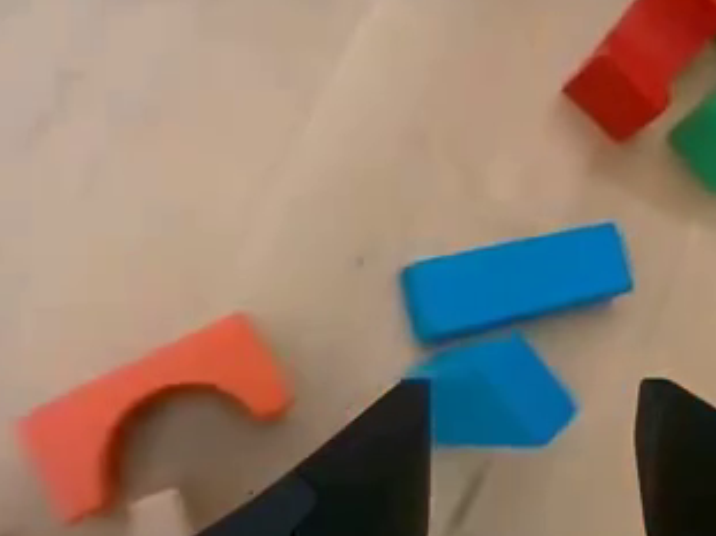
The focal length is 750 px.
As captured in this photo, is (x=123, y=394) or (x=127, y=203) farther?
(x=127, y=203)

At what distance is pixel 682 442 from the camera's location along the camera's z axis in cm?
8.0

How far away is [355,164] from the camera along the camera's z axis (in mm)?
246

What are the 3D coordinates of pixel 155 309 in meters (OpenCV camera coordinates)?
(-0.058, 0.012, 0.225)

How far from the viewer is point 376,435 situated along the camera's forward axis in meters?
0.085

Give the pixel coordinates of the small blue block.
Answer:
(491, 392)

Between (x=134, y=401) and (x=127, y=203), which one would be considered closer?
(x=134, y=401)

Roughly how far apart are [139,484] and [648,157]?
0.672 ft

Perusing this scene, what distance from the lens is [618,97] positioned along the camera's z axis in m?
0.250

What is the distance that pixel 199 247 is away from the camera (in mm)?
231

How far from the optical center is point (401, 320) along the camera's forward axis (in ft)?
0.782

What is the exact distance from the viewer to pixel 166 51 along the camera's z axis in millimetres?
241

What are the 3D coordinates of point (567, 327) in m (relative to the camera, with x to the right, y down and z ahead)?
(0.072, 0.021, 0.249)

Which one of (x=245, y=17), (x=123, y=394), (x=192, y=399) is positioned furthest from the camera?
(x=245, y=17)

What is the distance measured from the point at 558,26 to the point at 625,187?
0.065m

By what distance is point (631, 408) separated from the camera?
24.8 cm

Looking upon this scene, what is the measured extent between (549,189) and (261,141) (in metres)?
0.099

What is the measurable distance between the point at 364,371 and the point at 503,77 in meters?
0.116
